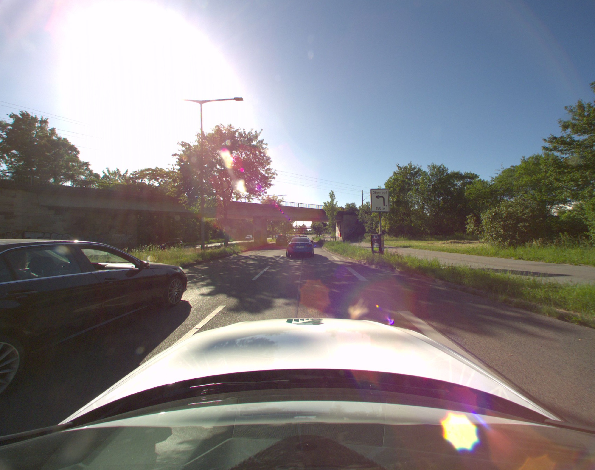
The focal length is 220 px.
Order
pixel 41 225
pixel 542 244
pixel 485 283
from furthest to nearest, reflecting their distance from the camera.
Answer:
pixel 41 225 → pixel 542 244 → pixel 485 283

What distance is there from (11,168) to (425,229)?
211 feet

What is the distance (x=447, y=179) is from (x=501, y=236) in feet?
93.9

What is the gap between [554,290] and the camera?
4.52 meters

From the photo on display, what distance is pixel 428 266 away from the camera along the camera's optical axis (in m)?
8.41

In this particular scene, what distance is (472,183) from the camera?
136 feet

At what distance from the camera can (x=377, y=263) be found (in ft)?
34.1

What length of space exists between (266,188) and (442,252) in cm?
1383

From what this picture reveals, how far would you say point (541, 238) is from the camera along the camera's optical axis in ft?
40.9

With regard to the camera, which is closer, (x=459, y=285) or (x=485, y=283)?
(x=485, y=283)

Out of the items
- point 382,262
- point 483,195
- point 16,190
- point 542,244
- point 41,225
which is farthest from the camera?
point 483,195

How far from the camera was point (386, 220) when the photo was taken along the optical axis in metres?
36.8

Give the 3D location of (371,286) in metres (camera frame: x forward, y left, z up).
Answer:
(6.66, -2.08, -1.56)

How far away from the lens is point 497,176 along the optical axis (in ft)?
113

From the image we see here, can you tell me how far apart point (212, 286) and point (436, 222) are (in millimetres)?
37040

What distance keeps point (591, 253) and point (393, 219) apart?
85.6ft

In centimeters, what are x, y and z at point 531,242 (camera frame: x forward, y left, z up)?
(1185, -1224, -47)

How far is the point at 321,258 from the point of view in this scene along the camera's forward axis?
561 inches

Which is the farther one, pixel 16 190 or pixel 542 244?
pixel 16 190

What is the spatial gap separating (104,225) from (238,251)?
65.0 ft

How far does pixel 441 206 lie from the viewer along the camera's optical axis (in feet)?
123

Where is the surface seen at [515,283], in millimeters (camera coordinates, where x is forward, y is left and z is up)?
(5438, -5229, -1190)

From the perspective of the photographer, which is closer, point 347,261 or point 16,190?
point 347,261
